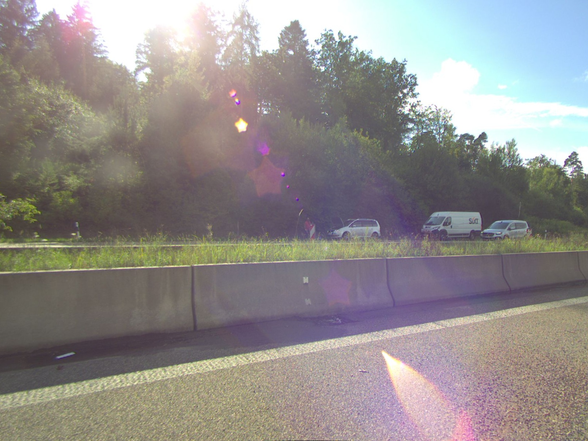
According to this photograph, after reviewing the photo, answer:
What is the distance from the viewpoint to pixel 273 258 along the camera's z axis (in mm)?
6155

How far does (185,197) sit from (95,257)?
21923mm

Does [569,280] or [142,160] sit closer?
[569,280]

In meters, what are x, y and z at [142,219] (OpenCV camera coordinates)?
(-10.27, -0.07, 25.22)

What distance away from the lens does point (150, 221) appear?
2509 centimetres

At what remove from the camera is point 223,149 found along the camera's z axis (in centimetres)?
3179

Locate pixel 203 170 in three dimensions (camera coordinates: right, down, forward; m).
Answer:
(-6.89, -3.66, 28.16)

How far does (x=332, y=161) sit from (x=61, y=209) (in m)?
19.5

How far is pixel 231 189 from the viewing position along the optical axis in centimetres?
2850

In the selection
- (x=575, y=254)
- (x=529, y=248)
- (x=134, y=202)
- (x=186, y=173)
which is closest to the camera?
(x=529, y=248)

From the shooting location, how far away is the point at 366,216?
34029 mm

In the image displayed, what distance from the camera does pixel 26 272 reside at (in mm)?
4204

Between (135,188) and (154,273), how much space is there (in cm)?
2313

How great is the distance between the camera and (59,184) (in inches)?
976

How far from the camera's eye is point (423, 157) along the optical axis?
124 ft

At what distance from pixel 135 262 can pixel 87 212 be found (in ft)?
69.4

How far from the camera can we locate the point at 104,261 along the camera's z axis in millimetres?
4848

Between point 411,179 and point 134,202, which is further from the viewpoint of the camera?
point 411,179

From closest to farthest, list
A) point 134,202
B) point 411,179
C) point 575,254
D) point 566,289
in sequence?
point 566,289 < point 575,254 < point 134,202 < point 411,179

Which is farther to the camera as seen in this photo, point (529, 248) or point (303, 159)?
point (303, 159)

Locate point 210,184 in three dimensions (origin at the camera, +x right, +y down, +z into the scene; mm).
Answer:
(-6399, -2654, 28226)

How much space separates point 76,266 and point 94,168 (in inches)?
980

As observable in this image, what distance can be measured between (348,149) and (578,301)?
84.9ft
